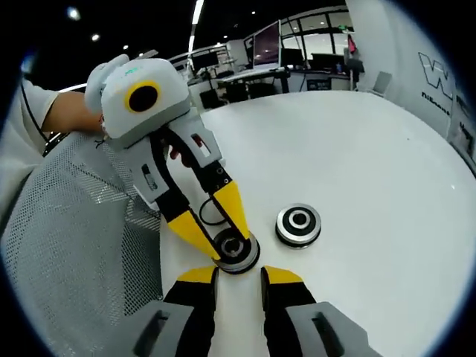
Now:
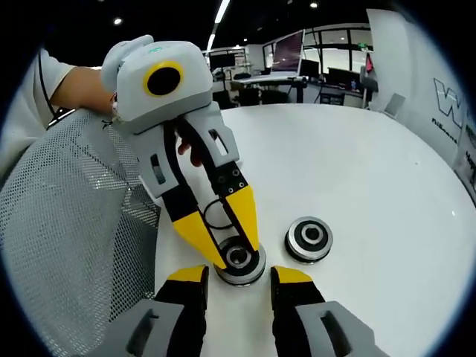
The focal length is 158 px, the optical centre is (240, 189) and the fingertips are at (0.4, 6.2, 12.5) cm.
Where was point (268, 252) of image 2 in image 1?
[260, 240]
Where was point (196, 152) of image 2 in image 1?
[184, 156]
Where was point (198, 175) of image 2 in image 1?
[192, 177]
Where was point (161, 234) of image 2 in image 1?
[163, 237]
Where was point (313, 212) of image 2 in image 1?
[300, 197]
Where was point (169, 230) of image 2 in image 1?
[168, 232]
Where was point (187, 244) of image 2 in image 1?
[184, 242]
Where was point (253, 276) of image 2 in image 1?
[247, 262]
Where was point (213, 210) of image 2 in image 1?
[207, 208]
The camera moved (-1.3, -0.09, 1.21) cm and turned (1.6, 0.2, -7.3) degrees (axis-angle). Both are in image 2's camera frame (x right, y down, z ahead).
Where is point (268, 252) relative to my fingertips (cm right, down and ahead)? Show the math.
In image 1: (260, 240)
Lens distortion: too large to triangulate
Estimated depth ≈ 13.4 cm
Right of the camera ≈ 2.6 cm
Down from the camera ≈ 5.7 cm
From the fingertips = (right, down, depth) − fingertips = (2.6, 5.7, 13.4) − (0.4, 6.2, 12.5) = (2.2, -0.5, 0.9) cm
Between the fingers? maybe
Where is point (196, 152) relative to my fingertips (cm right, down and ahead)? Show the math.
In image 1: (184, 156)
Lens distortion: small
With the camera's turn undone = (184, 156) rotated by (-1.6, -0.2, 7.3) degrees = (188, 154)
Shift in x = 188 − 196 = -8 px, too small to triangulate
Estimated depth ≈ 13.7 cm
Right of the camera ≈ -4.0 cm
Down from the camera ≈ -3.4 cm
From the fingertips = (right, down, depth) − fingertips = (-4.0, -3.4, 13.7) − (0.4, 6.2, 12.5) = (-4.4, -9.6, 1.2) cm
Between the fingers? no
